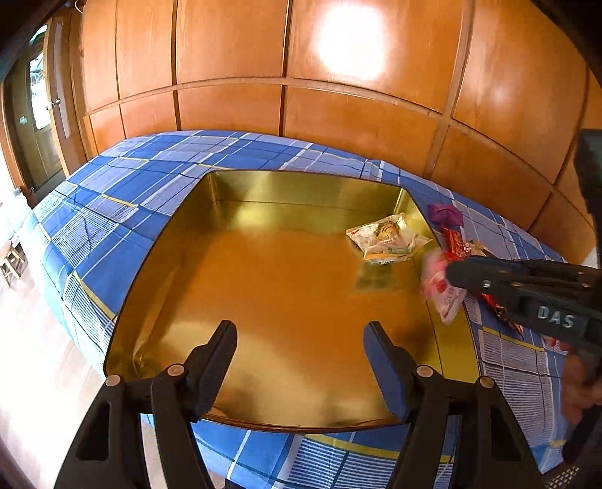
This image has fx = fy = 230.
The spot at pixel (443, 340): more than 8 centimetres from the lens or not? Return a boolean.

True

From the camera's point of view, is the spot at pixel (426, 193) or the spot at pixel (154, 283) farther away?

The spot at pixel (426, 193) is farther.

Say how far the spot at pixel (293, 157) is from the spot at pixel (313, 354). Round it.

roughly 38 centimetres

